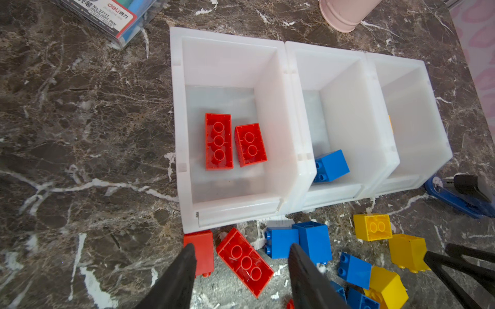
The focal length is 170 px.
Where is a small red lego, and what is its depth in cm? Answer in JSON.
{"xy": [217, 121], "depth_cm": 21.9}
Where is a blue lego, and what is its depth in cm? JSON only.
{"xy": [332, 168], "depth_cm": 23.6}
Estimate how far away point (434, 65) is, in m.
0.42
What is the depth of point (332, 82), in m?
0.27
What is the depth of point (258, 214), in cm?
19.6
